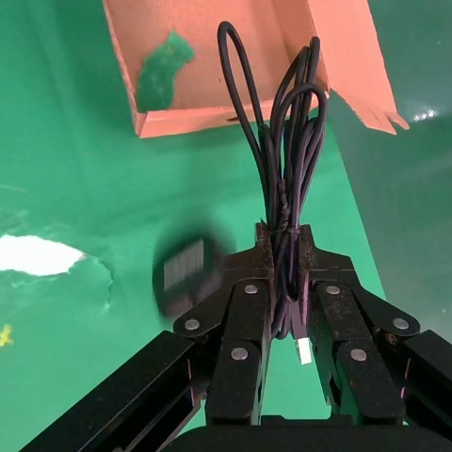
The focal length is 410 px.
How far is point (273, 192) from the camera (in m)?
0.149
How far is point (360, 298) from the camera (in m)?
0.109
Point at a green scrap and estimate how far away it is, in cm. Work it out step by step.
Pixel: (160, 67)
Endpoints: (142, 64), (175, 79)
Span in pixels = sqrt((175 - 142)**2 + (79 - 64)**2) = 36 px
Real span ~ 3.2 cm
Distance = focal length * real span / span in pixels = 410 * 3.2 / 36 = 36.4 cm
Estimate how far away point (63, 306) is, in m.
0.325
